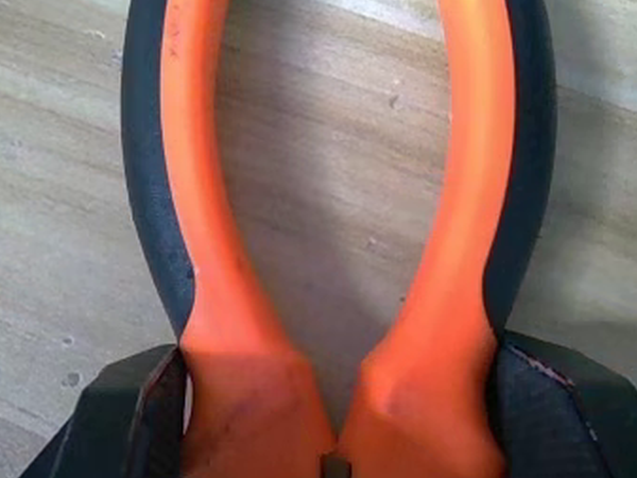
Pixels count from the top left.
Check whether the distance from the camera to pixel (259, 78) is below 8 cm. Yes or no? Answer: No
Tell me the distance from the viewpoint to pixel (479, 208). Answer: It's roughly 9.0 cm from the lens.
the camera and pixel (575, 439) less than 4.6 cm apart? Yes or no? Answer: No
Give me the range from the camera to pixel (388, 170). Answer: Estimated at 11.6 cm.
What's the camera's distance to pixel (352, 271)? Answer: Approximately 11.1 cm.
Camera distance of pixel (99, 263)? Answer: Pixel (99, 263) sits about 11.5 cm away.
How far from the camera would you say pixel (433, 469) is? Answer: I'd say 8.6 cm.
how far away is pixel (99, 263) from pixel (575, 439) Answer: ~7.5 cm
